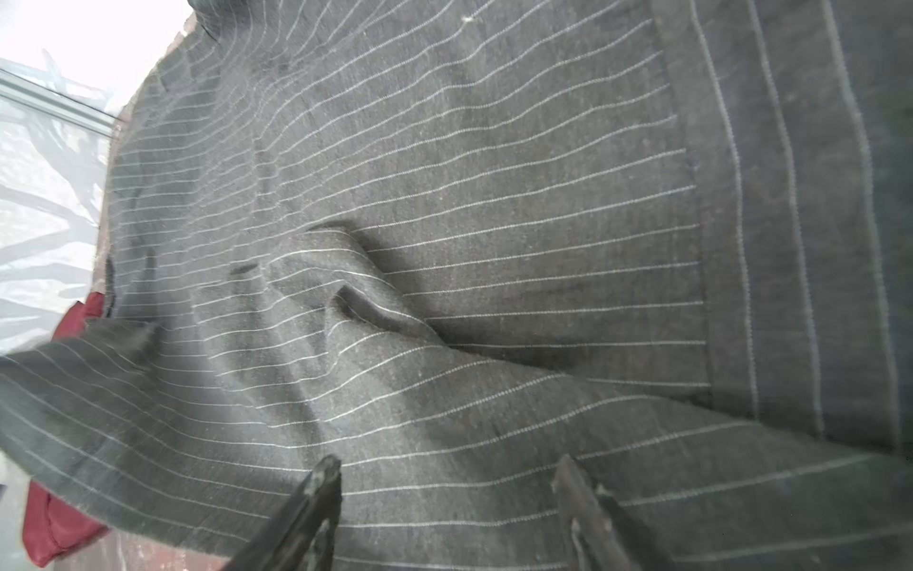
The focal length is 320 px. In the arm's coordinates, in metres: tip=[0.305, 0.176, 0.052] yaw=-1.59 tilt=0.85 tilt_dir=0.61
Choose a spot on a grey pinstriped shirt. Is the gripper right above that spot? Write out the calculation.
Grey pinstriped shirt: pixel (493, 198)
Where the gripper would land: (496, 440)
Offset right in the image ~ 0.003 m
Offset up in the image ~ 0.094 m
Image right, in the arm's axes = (cos(yaw), sin(yaw)) = (cos(-1.59), sin(-1.59)) = (-0.019, -1.000)
Image up, in the arm's axes = (-sin(yaw), cos(yaw)) = (1.000, -0.019)
Move = offset right * image right + offset up * image up = 0.003 * (-0.019, -1.000) + 0.094 * (1.000, -0.019) = (0.094, -0.005) m
Goal = tip + move = (0.305, 0.176) + (0.094, -0.005) = (0.399, 0.171) m
Length of the move = sqrt(0.094**2 + (-0.005)**2) = 0.094 m
Lined up (within 0.02 m)? 0.094 >= 0.02, so no
